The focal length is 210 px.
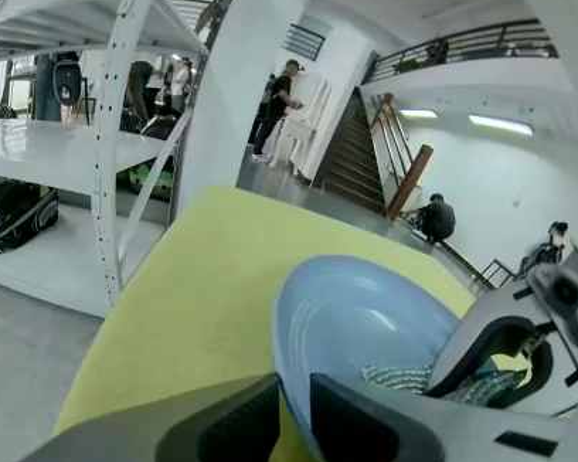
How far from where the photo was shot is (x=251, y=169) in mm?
2629

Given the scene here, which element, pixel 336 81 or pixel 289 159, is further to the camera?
pixel 289 159

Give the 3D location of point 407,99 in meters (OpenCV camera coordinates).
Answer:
(2.591, -3.054, 4.258)

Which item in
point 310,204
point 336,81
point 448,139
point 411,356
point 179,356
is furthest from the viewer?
point 448,139

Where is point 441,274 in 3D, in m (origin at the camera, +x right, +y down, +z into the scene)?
(0.374, 0.093, 0.450)

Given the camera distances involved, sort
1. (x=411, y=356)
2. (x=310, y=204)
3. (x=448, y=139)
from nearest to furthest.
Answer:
(x=411, y=356) < (x=310, y=204) < (x=448, y=139)

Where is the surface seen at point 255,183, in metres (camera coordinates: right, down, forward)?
(-0.338, -0.491, 2.210)

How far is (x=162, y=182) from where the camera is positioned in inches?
38.61

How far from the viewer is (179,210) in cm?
91.2

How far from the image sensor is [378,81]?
4499mm

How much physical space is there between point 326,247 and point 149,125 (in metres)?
1.093

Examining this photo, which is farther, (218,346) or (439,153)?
(439,153)

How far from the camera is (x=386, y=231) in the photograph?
8.328 feet

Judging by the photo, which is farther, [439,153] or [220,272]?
[439,153]

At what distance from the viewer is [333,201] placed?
8.804 ft

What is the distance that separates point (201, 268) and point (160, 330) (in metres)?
0.077

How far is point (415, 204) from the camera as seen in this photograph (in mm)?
4075

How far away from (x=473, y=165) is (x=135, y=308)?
461.6 cm

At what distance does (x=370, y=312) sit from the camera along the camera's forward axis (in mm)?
186

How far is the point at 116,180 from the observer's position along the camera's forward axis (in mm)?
992

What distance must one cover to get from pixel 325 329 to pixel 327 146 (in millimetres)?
2895

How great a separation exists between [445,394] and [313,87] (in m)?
4.318

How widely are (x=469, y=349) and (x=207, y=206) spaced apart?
336 mm
